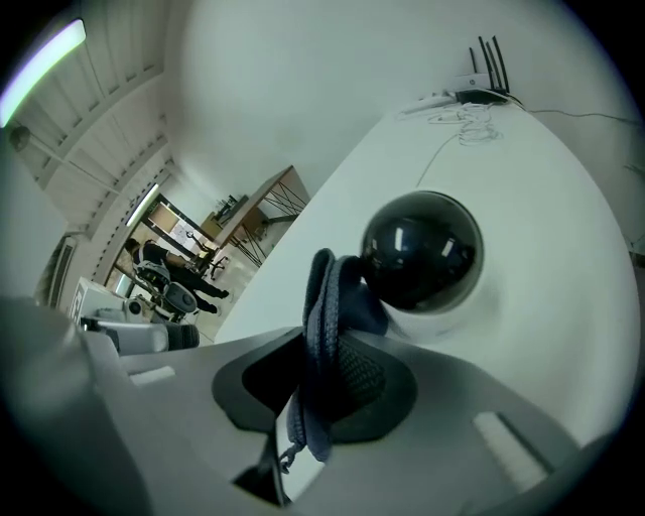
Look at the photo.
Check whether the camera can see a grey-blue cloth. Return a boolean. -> true
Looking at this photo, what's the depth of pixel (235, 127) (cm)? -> 116.6
